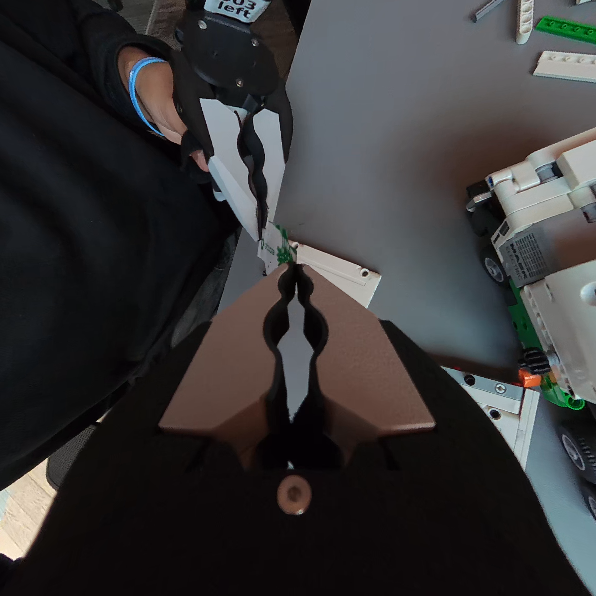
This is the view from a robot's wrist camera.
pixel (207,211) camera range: 15.7 in.
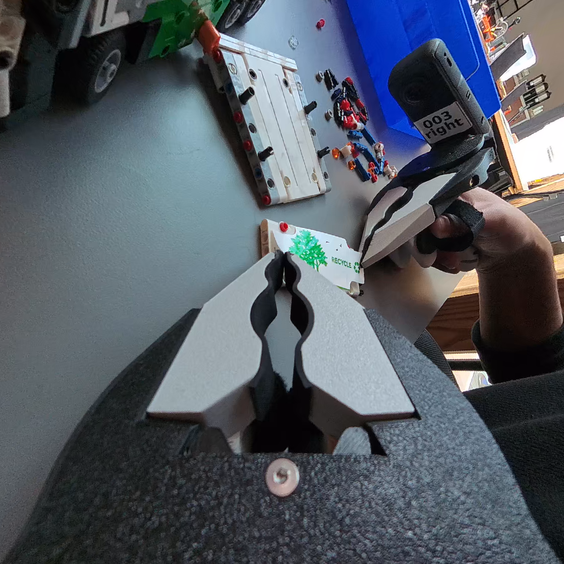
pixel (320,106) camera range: 9.8 in.
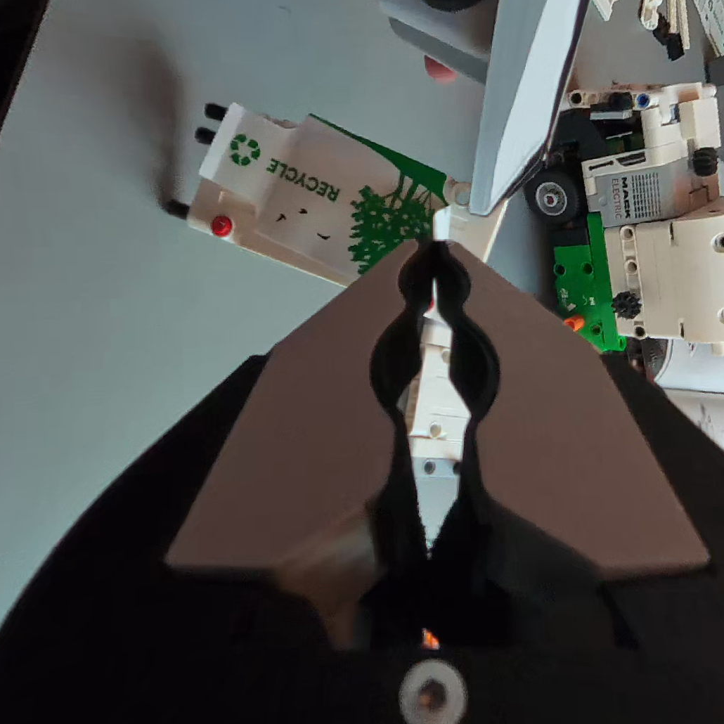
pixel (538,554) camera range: 2.6 in.
